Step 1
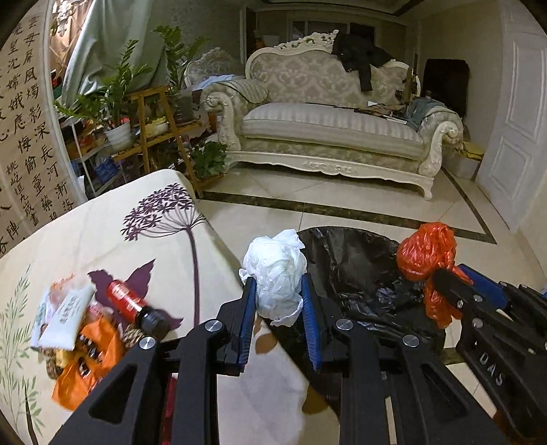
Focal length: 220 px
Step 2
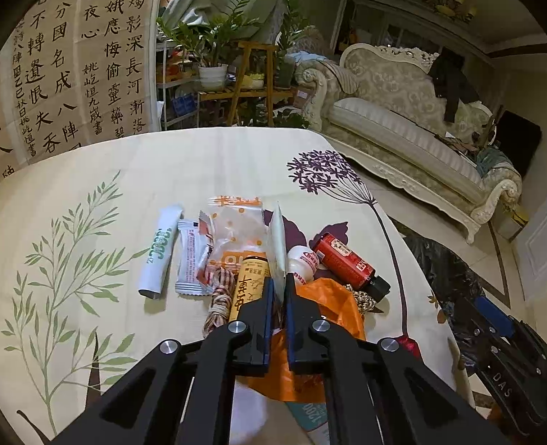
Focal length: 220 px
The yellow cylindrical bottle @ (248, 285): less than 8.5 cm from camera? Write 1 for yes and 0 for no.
0
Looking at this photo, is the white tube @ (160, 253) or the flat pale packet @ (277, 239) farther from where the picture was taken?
Farther: the white tube
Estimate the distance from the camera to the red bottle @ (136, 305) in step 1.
Looks like 14.3 cm.
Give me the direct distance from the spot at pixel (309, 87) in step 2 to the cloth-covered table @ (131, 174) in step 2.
approx 150.7 cm
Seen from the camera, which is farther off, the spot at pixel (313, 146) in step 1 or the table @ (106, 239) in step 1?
The spot at pixel (313, 146) in step 1 is farther.
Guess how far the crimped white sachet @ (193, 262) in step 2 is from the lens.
It's about 15.5 cm away.
